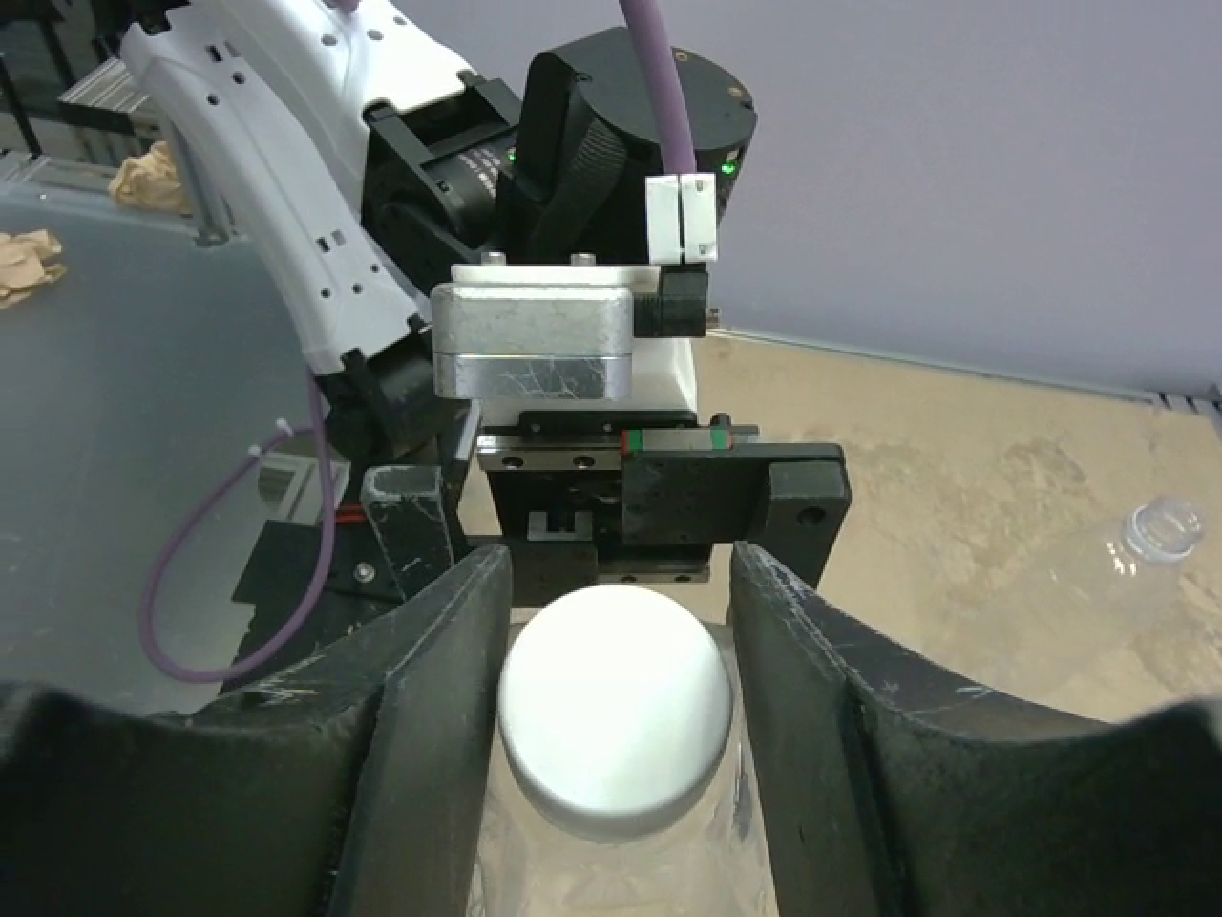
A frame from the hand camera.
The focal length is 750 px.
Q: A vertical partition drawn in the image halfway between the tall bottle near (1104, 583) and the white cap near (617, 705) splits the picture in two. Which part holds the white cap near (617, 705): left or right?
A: left
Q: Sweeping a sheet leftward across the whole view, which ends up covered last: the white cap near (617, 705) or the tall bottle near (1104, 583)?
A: the white cap
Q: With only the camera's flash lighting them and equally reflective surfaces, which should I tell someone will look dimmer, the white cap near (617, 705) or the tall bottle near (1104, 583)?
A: the tall bottle
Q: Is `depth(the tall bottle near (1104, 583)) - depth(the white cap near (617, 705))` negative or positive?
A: positive
